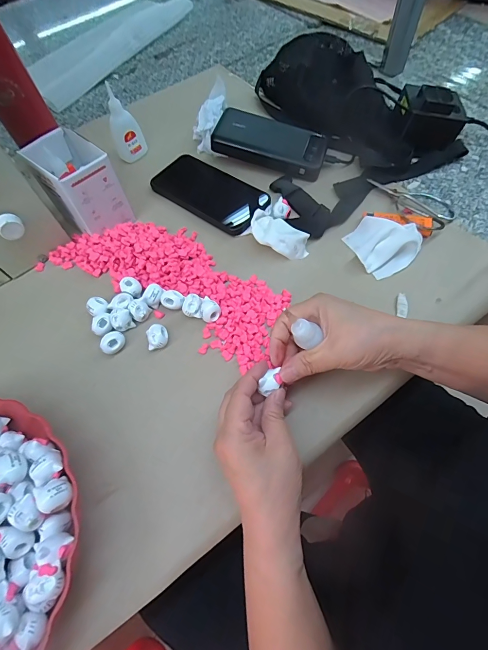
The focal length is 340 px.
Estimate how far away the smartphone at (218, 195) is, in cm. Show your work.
Opposite edges: (157, 173), (250, 224)
Actual size parallel to the image plane ~ 14.3 cm
Apparent size = sqrt((250 - 157)**2 + (224 - 173)**2) = 106 px
Distance = focal length * actual size / apparent size = 340 * 14.3 / 106 = 45.9 cm
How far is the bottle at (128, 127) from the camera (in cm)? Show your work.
Opposite edges: (105, 80), (137, 160)
Actual size parallel to the image plane ~ 12.2 cm
Apparent size = sqrt((137 - 105)**2 + (160 - 80)**2) = 86 px
Distance = focal length * actual size / apparent size = 340 * 12.2 / 86 = 48.2 cm
